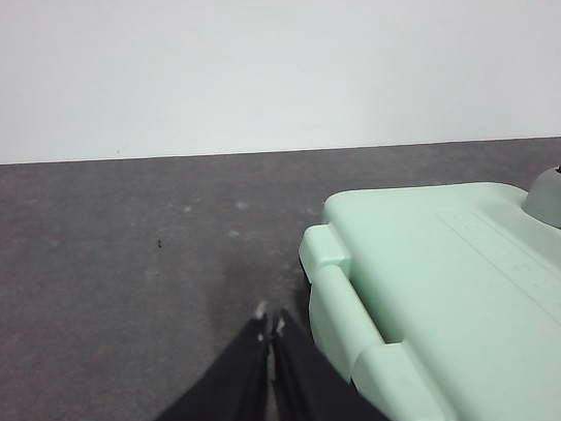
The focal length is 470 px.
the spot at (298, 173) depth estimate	65 cm
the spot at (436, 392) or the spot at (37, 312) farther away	The spot at (37, 312)
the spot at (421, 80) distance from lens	75 cm
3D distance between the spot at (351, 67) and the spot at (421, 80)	12 cm
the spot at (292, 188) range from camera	60 cm
